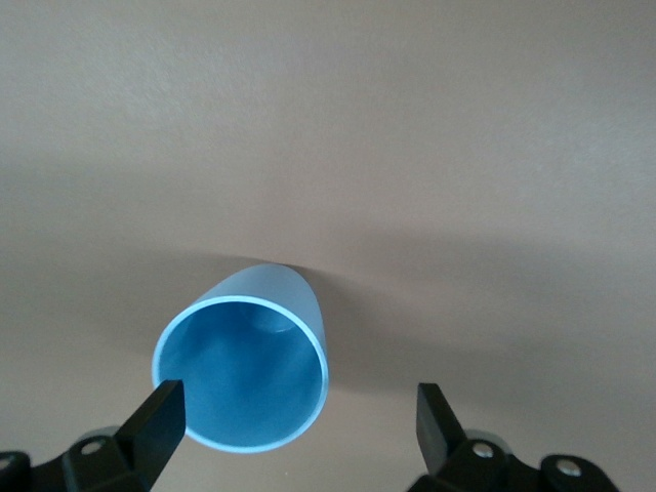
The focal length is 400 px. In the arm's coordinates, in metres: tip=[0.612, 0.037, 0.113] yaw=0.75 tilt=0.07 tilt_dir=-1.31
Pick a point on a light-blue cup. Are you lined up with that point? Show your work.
Light-blue cup: pixel (244, 347)
Spot straight below the gripper: (319, 303)
Gap right in the picture ≈ -0.048 m
Gap up in the picture ≈ -0.022 m
Picture right, in the arm's axes = (cos(yaw), sin(yaw)) = (cos(0.75), sin(0.75)) = (0.732, 0.682)
Picture up, in the arm's axes = (-sin(yaw), cos(yaw)) = (-0.682, 0.732)
Move = gap right × picture right + gap up × picture up = -0.048 × (0.732, 0.682) + (-0.022) × (-0.682, 0.732) = (-0.020, -0.049) m
Target = tip + move = (0.612, 0.037) + (-0.020, -0.049) = (0.592, -0.012) m
Distance to move = √((-0.020)² + (-0.049)²) = 0.053 m
Lined up (within 0.02 m)? 0.053 ≥ 0.02, so no
